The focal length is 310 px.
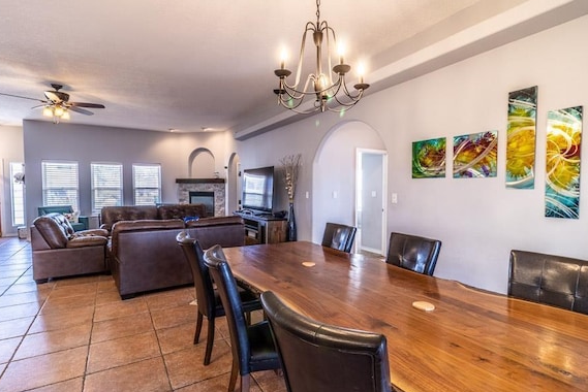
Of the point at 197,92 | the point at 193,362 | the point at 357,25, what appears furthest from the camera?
the point at 197,92

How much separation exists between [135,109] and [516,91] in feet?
20.4

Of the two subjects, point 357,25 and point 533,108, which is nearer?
point 533,108

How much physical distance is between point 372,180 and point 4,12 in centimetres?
569

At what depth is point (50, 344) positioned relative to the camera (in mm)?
2649

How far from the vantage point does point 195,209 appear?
7.52m

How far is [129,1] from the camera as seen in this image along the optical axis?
261 cm

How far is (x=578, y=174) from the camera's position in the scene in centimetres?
223

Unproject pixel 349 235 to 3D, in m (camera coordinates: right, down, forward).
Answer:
(0.53, 0.38, 2.96)

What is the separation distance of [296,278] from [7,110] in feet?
25.1

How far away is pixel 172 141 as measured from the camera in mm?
8923

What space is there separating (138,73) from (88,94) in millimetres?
1632

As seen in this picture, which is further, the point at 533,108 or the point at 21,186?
the point at 21,186

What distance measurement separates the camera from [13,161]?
8286 millimetres

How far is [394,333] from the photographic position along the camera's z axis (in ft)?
3.92

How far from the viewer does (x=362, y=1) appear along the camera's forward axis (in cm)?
258

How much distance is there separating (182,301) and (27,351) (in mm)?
1388

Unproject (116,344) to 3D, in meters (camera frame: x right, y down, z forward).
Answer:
(-1.50, 1.26, 2.65)

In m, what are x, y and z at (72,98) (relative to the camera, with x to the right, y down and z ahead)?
(-3.76, -1.66, 5.46)

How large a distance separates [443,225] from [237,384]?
2.41 metres

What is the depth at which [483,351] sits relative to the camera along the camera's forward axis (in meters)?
1.05

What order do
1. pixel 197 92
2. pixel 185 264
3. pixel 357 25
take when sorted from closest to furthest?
pixel 357 25 < pixel 185 264 < pixel 197 92

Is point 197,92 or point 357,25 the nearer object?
point 357,25
